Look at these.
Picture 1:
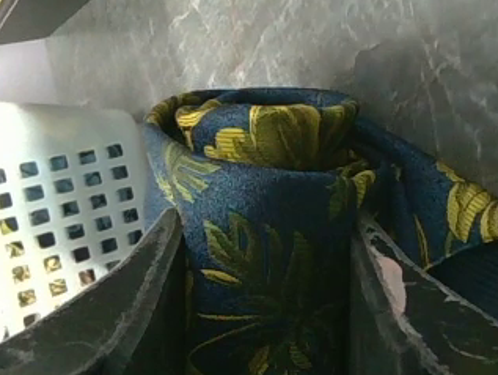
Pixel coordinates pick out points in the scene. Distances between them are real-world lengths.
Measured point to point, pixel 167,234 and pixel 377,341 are 2 inches apart.
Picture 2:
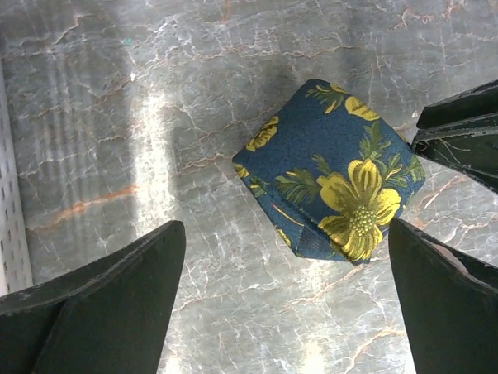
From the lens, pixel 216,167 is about 9 inches away.
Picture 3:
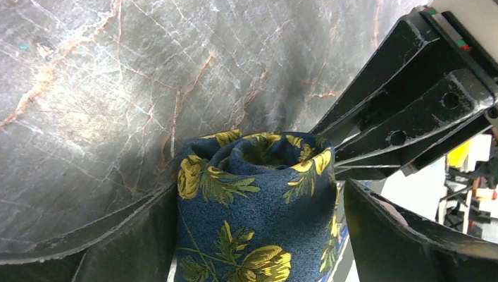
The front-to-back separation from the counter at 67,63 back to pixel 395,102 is 3 inches.
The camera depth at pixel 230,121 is 7 inches.
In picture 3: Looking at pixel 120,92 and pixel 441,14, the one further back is pixel 441,14.
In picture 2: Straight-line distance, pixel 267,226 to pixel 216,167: 2 inches.
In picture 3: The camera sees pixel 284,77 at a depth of 8 inches.
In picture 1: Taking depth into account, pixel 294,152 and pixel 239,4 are 4 inches apart.
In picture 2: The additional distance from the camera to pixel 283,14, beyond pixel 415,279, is 4 inches.
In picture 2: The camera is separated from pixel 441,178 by 9 inches.
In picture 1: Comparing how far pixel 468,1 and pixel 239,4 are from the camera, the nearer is pixel 468,1.
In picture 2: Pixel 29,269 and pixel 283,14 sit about 8 inches from each other.
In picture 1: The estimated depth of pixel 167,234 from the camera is 5 inches.
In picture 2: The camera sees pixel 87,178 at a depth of 9 inches.
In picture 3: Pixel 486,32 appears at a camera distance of 5 inches.
